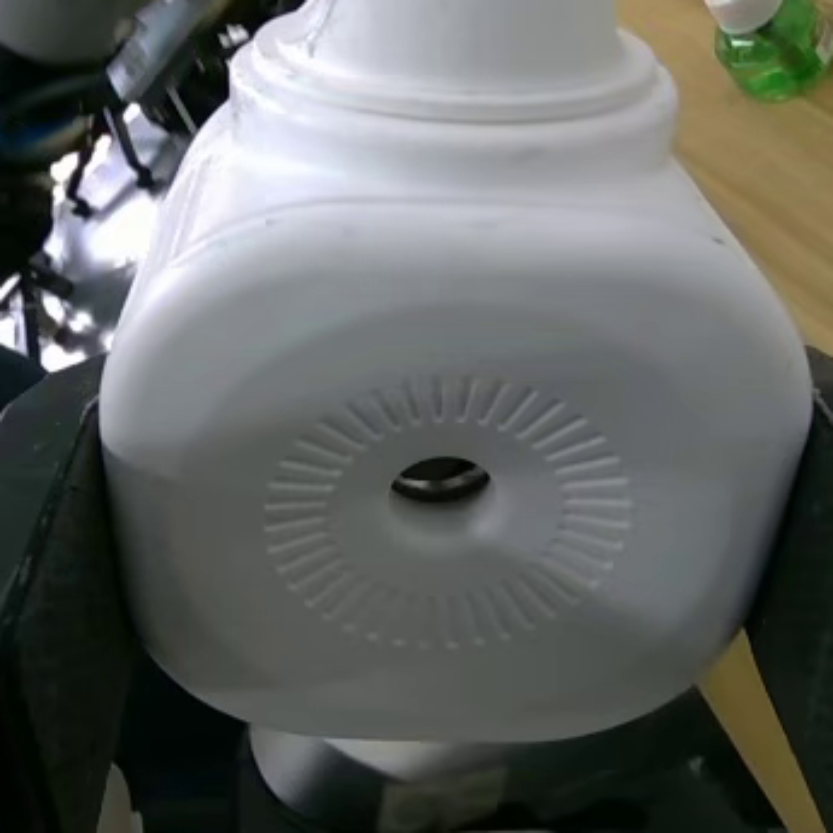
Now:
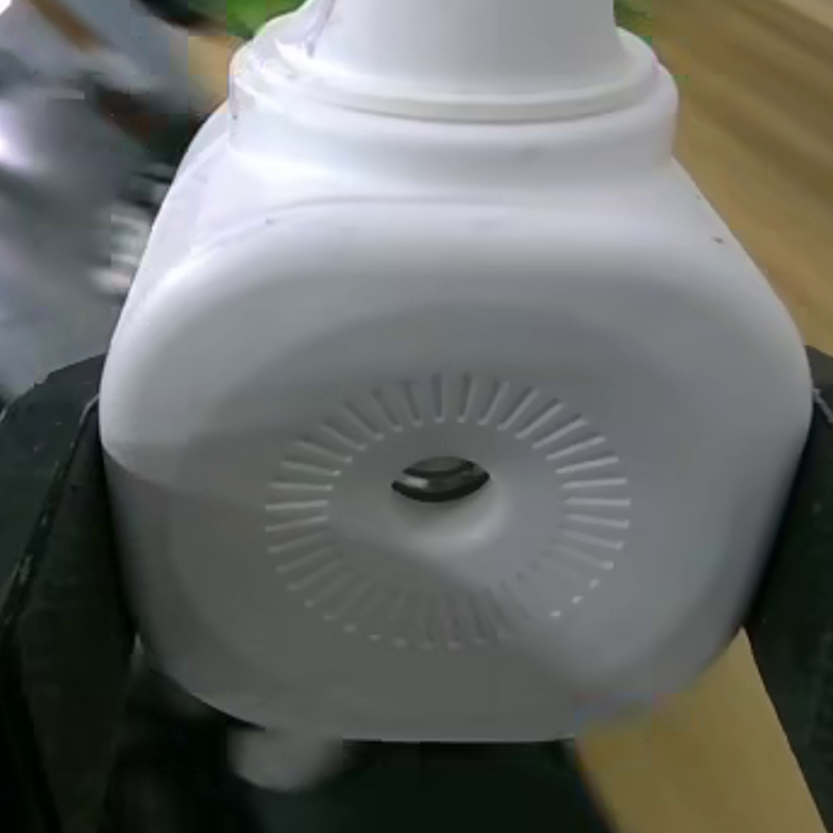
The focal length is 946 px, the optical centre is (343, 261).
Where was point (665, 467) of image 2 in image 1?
on the gripper
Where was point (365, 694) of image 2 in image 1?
on the gripper
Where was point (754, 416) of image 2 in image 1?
on the gripper
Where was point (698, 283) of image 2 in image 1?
on the gripper
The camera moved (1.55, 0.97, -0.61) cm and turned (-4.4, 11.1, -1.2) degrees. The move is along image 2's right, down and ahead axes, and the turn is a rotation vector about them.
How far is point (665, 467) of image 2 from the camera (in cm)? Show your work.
Match in image 1: it moves with the camera, so can't triangulate
Depth ≈ 7.4 cm
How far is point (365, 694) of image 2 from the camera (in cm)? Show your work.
Match in image 1: it moves with the camera, so can't triangulate
Depth ≈ 8.5 cm
